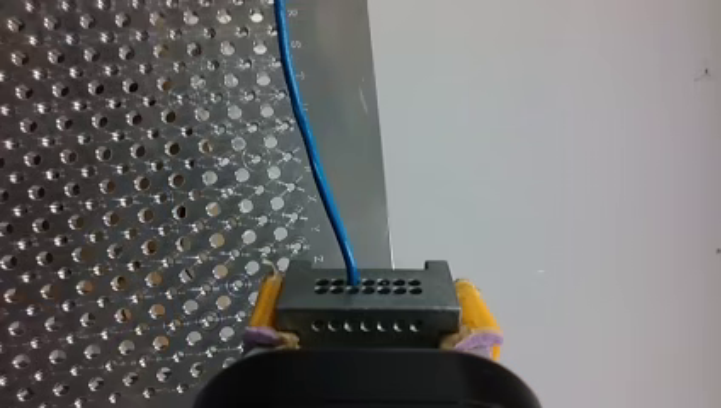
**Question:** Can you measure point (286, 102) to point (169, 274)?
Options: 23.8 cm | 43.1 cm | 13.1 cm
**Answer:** 13.1 cm

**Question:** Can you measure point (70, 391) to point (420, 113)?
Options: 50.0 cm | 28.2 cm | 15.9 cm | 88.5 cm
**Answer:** 28.2 cm

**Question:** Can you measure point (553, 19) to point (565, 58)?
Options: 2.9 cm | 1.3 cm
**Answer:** 2.9 cm

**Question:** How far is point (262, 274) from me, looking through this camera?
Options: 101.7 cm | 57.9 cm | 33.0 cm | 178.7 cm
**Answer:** 33.0 cm

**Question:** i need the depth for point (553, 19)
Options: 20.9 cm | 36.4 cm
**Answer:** 36.4 cm

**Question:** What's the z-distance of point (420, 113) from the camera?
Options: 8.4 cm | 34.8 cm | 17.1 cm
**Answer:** 34.8 cm

